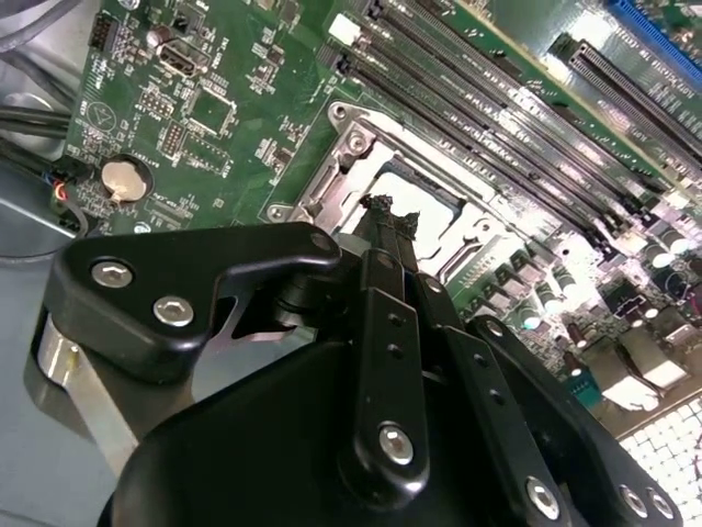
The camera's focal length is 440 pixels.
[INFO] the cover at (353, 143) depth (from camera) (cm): 17.8
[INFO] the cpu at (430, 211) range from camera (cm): 19.2
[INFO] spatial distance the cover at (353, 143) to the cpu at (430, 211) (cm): 4.5
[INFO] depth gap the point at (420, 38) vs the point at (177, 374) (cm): 8.5
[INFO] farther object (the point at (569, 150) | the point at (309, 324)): point at (569, 150)
